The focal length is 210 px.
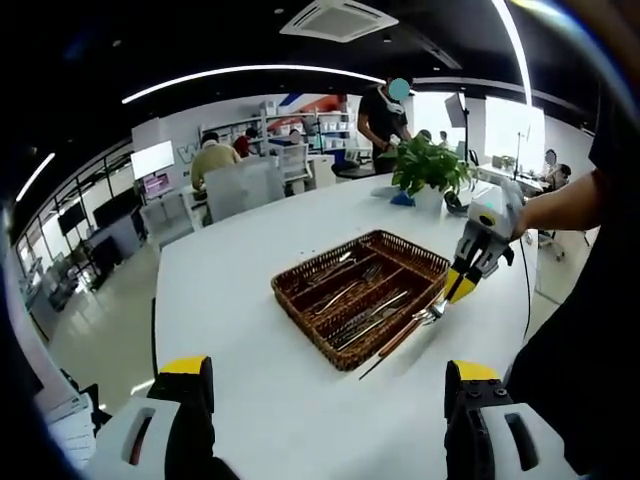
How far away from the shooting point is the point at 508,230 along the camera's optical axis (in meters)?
0.212

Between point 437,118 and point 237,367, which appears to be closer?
point 237,367

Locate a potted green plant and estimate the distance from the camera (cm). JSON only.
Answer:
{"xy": [430, 168], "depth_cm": 69.6}

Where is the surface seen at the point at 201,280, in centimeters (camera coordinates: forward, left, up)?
(51.9, 37.2, -6.1)

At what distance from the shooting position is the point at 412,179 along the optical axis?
0.778 m

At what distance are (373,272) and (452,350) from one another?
0.259m

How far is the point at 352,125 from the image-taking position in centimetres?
484.2

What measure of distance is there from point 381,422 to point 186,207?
199.4 centimetres

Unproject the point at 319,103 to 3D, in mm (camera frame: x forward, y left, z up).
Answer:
(4304, 314, 3959)

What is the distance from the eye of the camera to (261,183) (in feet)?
3.845

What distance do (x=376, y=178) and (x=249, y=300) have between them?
4.142 ft

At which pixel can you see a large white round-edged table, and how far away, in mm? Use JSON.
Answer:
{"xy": [259, 370], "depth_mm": 307}

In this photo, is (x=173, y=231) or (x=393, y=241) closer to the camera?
(x=393, y=241)

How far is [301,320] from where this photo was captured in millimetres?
349

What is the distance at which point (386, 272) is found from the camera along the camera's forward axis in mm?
497

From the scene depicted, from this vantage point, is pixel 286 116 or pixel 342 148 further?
pixel 342 148

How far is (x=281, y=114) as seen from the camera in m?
3.959

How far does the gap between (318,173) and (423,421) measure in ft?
10.344

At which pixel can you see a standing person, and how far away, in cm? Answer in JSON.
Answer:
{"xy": [384, 115], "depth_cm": 144.7}

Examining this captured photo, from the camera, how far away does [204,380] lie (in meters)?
0.076
